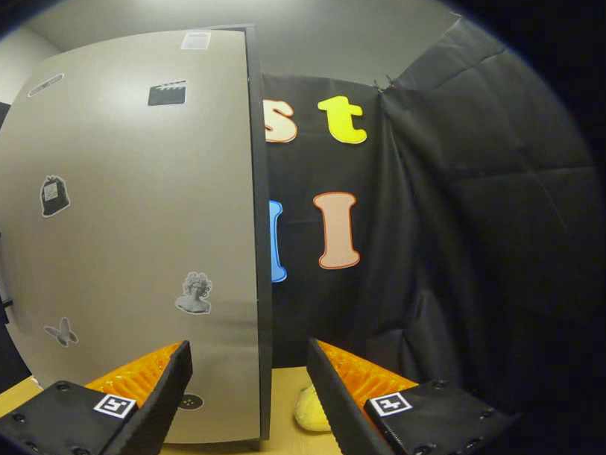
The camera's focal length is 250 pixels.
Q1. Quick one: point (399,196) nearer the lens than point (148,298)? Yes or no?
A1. No

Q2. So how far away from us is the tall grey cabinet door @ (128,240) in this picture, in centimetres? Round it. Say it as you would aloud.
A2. Eighteen centimetres

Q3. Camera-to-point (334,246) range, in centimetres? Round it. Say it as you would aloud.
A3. Seventy-three centimetres

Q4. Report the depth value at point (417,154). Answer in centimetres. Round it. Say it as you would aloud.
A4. Sixty-eight centimetres

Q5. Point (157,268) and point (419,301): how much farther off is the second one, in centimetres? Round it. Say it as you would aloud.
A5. Fifty centimetres

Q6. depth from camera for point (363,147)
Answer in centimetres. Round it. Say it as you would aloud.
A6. Seventy-nine centimetres

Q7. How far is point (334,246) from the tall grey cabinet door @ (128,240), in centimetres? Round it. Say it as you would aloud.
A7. Sixty-one centimetres

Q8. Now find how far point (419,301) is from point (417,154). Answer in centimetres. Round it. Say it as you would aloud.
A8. Fifty-three centimetres

